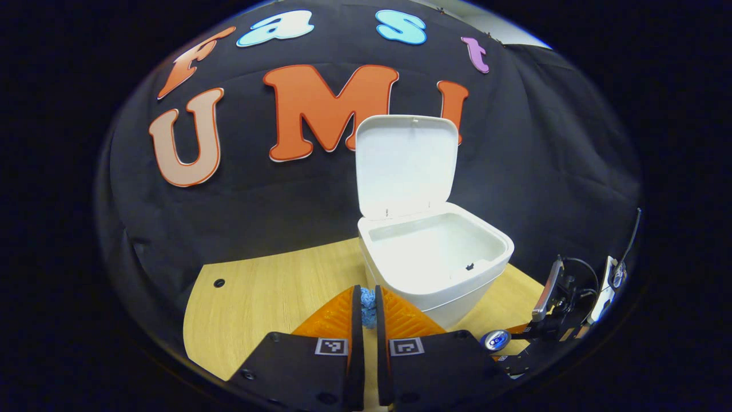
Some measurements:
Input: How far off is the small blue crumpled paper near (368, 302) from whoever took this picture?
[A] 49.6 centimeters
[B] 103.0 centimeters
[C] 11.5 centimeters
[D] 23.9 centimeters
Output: C
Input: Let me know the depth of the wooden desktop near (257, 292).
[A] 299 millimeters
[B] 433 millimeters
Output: B
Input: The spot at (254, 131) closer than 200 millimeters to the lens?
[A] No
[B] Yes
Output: A
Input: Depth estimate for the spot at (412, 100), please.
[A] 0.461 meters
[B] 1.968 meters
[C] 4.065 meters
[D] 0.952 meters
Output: A
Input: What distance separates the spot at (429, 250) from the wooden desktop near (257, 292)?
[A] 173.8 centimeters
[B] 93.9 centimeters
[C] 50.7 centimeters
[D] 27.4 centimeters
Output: C
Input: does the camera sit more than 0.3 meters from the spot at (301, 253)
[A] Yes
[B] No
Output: A
